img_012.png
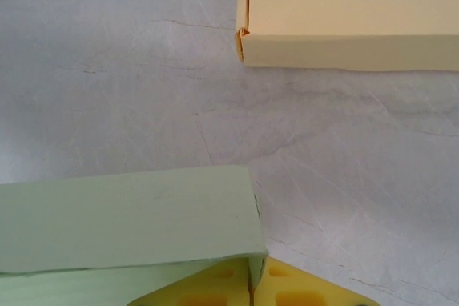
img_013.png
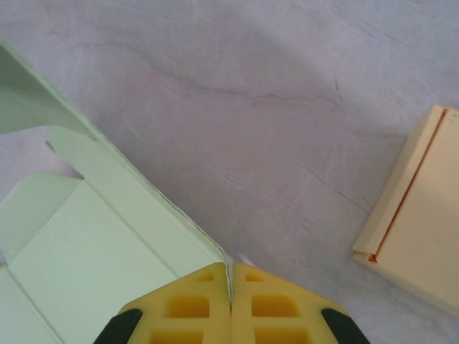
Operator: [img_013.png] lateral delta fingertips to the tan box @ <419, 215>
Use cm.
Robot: right 10 centimetres
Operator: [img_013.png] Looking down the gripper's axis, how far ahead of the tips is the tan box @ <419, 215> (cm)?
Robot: 6 centimetres
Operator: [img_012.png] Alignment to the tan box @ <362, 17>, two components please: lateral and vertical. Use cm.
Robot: right 6 centimetres, up 6 centimetres
